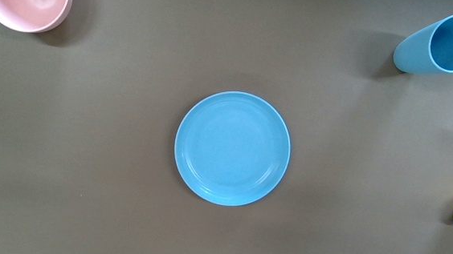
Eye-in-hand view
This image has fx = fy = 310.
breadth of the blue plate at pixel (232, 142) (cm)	20
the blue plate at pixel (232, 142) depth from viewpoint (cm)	55
